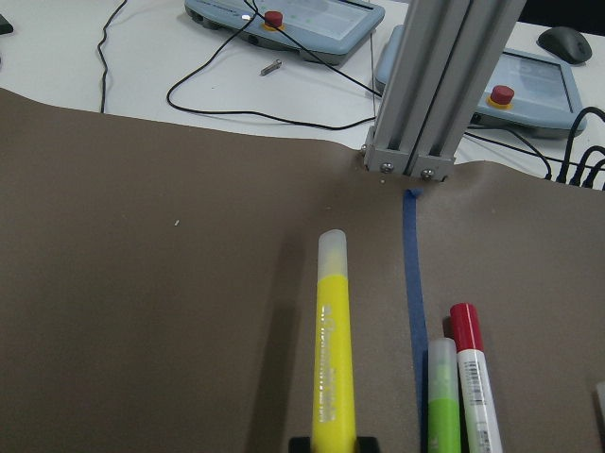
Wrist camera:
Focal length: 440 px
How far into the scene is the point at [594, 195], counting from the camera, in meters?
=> 0.375 meters.
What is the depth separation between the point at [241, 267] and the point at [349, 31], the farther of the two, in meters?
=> 0.442 meters.
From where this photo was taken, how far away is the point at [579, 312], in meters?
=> 0.286 meters.
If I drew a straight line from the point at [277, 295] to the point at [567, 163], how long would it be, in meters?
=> 0.391 meters.
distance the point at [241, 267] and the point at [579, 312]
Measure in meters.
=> 0.222 meters.
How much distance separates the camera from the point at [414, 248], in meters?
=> 0.307 meters.
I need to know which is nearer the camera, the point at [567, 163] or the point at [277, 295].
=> The point at [277, 295].
